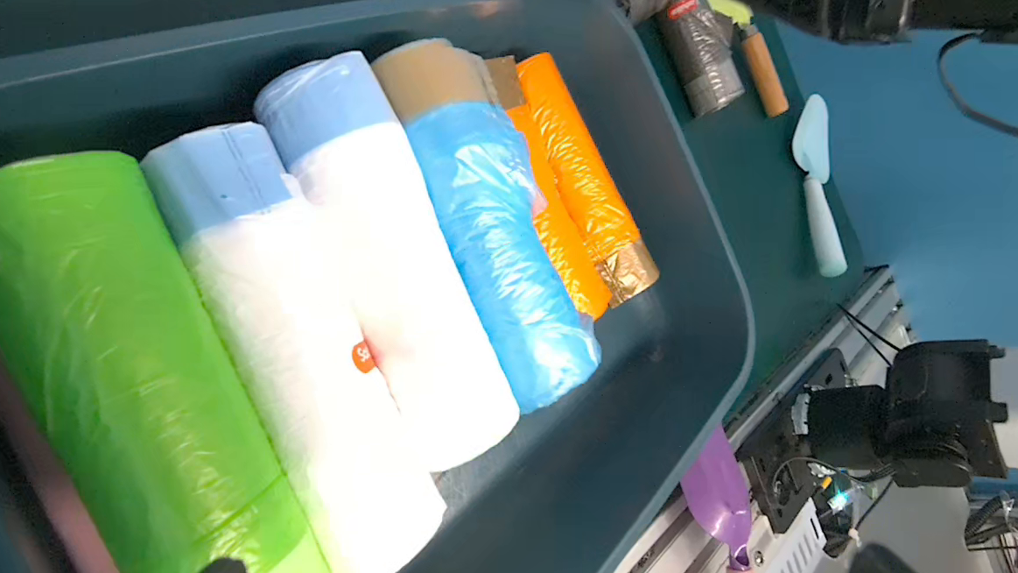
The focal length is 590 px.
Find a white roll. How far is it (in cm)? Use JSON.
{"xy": [323, 109], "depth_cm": 20.5}
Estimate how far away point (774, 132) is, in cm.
61.4
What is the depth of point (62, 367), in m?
0.145
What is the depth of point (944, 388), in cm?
42.3
